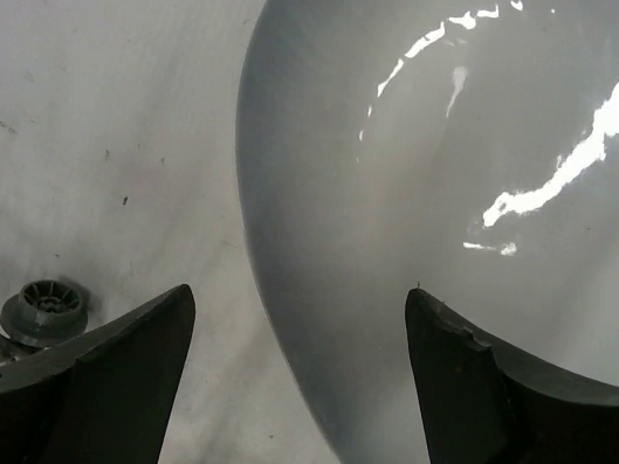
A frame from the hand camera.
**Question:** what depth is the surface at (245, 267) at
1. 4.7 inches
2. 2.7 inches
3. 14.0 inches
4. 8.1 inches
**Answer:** 4. 8.1 inches

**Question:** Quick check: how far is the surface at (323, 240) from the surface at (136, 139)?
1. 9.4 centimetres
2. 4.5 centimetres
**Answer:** 1. 9.4 centimetres

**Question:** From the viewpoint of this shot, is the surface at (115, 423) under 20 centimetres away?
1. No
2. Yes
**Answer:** 2. Yes

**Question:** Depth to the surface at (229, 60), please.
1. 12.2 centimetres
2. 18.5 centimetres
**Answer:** 2. 18.5 centimetres

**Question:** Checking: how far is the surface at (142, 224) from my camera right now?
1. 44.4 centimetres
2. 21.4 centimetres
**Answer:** 2. 21.4 centimetres

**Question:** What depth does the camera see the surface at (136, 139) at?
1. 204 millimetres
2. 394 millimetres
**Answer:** 1. 204 millimetres

